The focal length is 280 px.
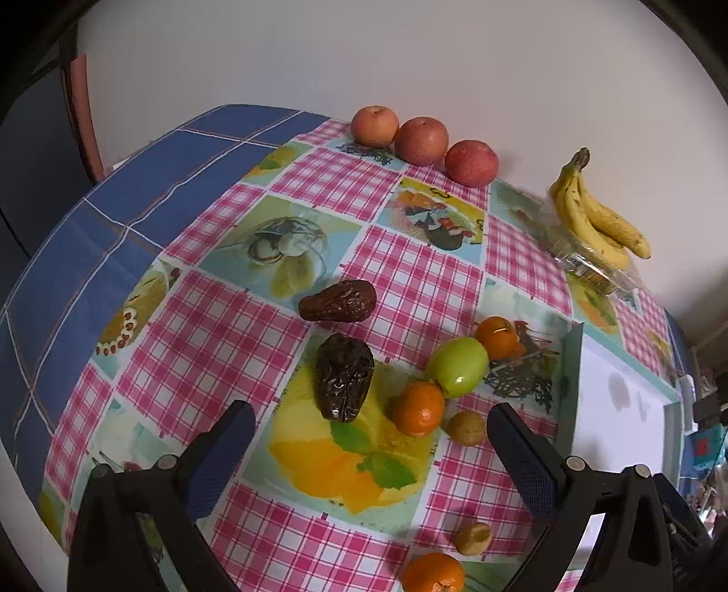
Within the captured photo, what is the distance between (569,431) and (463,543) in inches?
4.73

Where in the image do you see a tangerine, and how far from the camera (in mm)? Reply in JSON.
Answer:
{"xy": [417, 409], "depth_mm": 157}

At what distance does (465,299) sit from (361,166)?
21.5 centimetres

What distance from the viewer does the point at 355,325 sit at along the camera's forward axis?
0.691 ft

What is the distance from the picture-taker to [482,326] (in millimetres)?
209

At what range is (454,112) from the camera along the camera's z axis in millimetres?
337

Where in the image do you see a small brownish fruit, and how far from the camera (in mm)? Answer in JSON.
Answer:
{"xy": [465, 428], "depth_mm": 166}

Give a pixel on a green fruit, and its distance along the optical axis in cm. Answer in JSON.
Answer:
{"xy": [457, 367], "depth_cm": 17.2}

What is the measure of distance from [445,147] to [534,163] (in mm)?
167

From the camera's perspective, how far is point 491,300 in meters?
0.246

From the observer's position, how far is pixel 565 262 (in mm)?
300

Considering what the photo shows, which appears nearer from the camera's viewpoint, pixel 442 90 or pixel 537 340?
pixel 537 340

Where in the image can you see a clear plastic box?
(587, 267)

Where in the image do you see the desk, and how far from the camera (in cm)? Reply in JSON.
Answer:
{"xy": [237, 319], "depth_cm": 19.4}

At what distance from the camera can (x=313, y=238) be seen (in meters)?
0.245

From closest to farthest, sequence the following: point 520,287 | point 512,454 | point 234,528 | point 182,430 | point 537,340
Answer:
point 512,454, point 234,528, point 182,430, point 537,340, point 520,287

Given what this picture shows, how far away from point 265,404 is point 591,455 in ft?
0.955

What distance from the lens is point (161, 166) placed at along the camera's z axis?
0.909 feet

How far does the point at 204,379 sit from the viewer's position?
167 millimetres

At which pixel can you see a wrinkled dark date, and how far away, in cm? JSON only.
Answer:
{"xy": [345, 377], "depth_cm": 16.3}

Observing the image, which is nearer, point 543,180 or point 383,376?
point 383,376

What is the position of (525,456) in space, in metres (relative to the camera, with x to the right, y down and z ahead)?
(0.050, 0.044, 0.072)

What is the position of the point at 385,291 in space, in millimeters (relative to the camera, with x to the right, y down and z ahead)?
(14, -24, 231)
